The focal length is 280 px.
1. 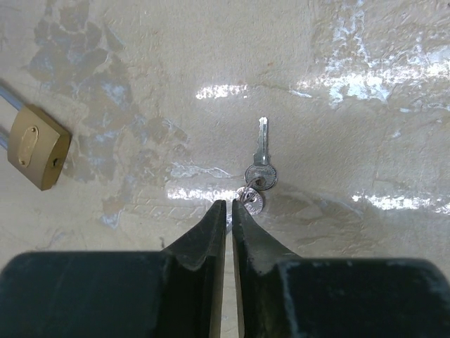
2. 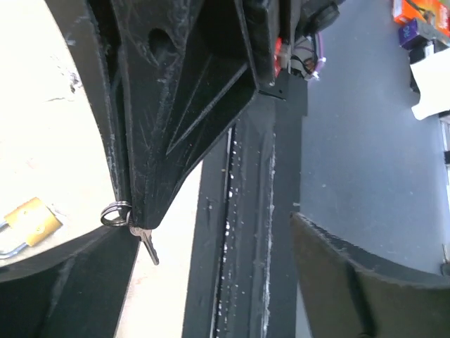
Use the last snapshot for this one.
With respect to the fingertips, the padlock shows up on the left side of the frame.
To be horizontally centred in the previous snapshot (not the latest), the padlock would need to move right.
